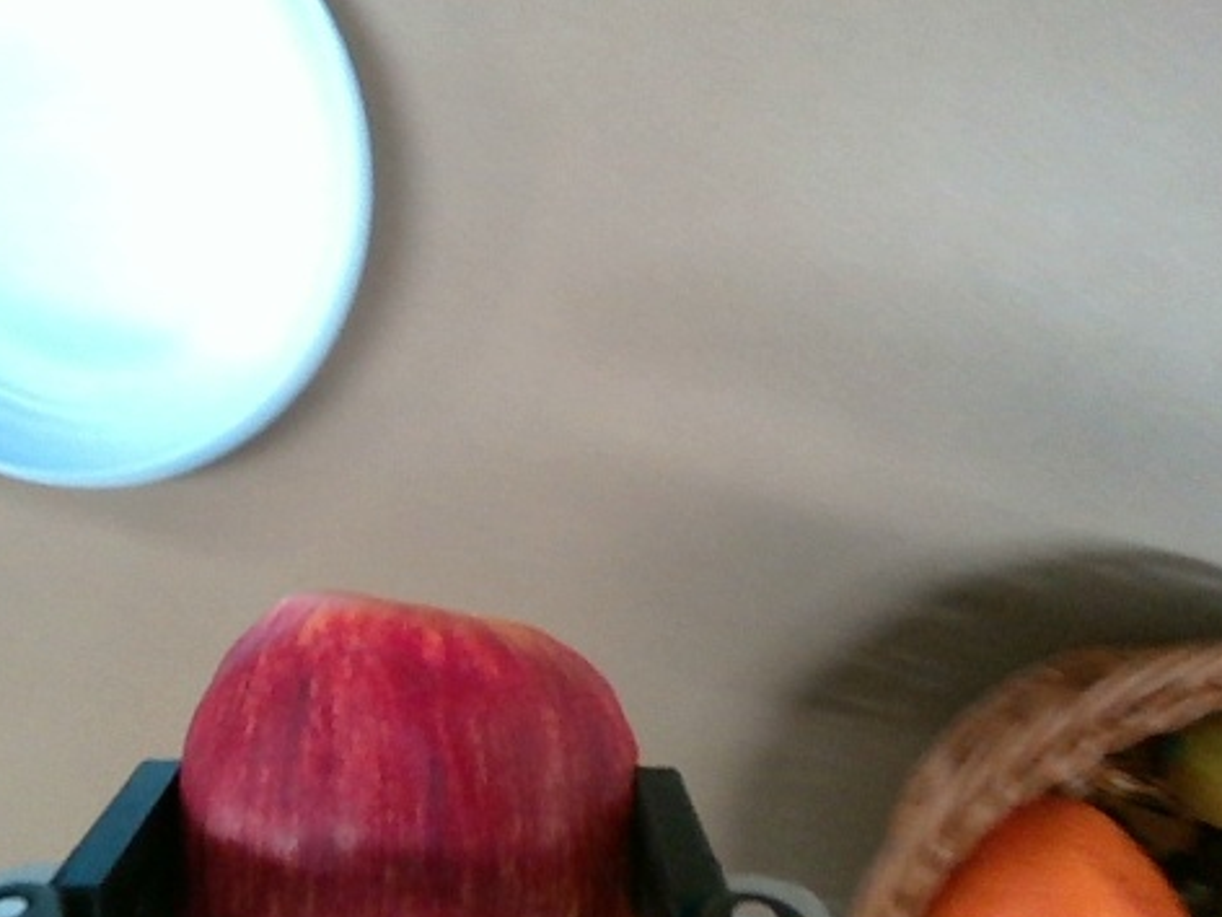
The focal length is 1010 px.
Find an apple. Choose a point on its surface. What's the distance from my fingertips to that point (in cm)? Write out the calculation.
Where the fingertips would meet: pixel (408, 844), depth ~ 16.4 cm
Apple: pixel (407, 775), depth ~ 12.7 cm
Forward = object depth - fingertip depth = 12.7 - 16.4 = -3.7 cm
Right of the fingertips ~ 0.2 cm
Down from the fingertips ~ -2.3 cm
Straight-line distance = sqrt(forward**2 + right**2 + down**2) = sqrt((-3.7)**2 + 0.2**2 + (-2.3)**2) = 4.4 cm
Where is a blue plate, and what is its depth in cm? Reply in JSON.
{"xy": [45, 115], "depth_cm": 32.1}
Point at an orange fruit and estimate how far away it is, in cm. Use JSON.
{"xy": [1060, 882], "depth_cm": 29.4}
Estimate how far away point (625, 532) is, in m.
0.35
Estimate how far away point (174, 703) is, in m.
0.39
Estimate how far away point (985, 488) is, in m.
0.34
